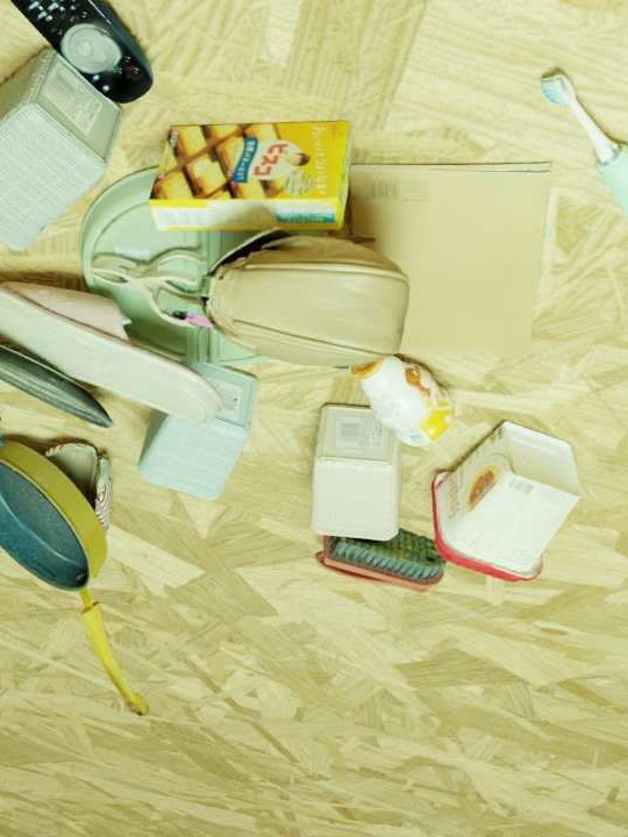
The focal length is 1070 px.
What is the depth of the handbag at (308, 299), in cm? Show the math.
Edge pixels: (207, 286), (406, 319)
True size ≈ 14.9 cm
Apparent size = sqrt((406 - 207)^2 + (319 - 286)^2) = 202 px
Distance = focal length * true size / apparent size = 1070 * 14.9 / 202 = 78.9 cm
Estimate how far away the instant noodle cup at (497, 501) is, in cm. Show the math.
Edge pixels: (505, 421), (506, 581)
True size ≈ 15.5 cm
Apparent size = sqrt((506 - 505)^2 + (581 - 421)^2) = 160 px
Distance = focal length * true size / apparent size = 1070 * 15.5 / 160 = 103.7 cm
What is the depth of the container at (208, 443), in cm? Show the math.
Edge pixels: (221, 366), (180, 492)
True size ≈ 13.1 cm
Apparent size = sqrt((221 - 180)^2 + (492 - 366)^2) = 133 px
Distance = focal length * true size / apparent size = 1070 * 13.1 / 133 = 105.4 cm
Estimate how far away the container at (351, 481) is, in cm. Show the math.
Edge pixels: (358, 405), (352, 538)
True size ≈ 13.2 cm
Apparent size = sqrt((358 - 352)^2 + (538 - 405)^2) = 133 px
Distance = focal length * true size / apparent size = 1070 * 13.2 / 133 = 106.2 cm
